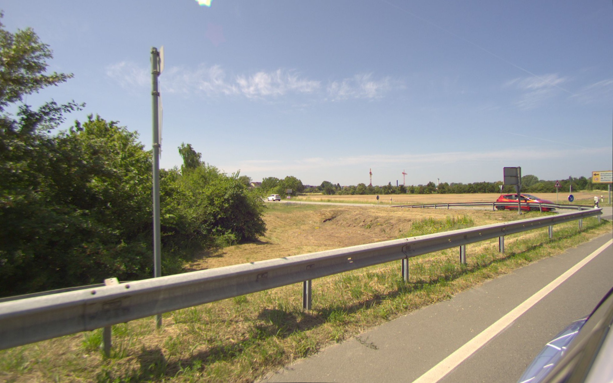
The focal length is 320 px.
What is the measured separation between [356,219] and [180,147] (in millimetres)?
33813

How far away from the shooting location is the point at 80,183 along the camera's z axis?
8373 millimetres

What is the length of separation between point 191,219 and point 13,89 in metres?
7.59

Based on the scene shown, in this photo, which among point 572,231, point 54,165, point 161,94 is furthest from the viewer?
point 572,231

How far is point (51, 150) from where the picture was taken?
22.7ft

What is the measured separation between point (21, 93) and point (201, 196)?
26.8ft

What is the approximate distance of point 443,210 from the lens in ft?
94.1

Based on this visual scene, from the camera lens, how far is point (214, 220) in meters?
14.7

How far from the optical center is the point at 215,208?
48.0ft

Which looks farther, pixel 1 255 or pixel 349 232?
pixel 349 232

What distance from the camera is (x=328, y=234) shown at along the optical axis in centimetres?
2822

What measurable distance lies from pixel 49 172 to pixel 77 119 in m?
19.3

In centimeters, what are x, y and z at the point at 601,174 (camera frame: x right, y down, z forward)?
(3214, -140, 3400)

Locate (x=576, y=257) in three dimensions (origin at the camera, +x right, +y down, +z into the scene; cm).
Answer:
(622, 152, 719)

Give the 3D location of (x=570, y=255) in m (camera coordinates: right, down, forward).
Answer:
(6.21, 1.51, 7.35)

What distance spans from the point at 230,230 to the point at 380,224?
16.8m

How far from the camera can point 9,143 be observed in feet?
19.9

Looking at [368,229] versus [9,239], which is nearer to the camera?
[9,239]

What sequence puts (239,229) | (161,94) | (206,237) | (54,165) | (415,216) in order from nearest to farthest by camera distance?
1. (161,94)
2. (54,165)
3. (206,237)
4. (239,229)
5. (415,216)

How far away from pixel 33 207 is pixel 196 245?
7784mm

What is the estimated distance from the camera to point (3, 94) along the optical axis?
277 inches

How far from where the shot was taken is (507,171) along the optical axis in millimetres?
23096

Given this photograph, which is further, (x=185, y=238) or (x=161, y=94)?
(x=185, y=238)
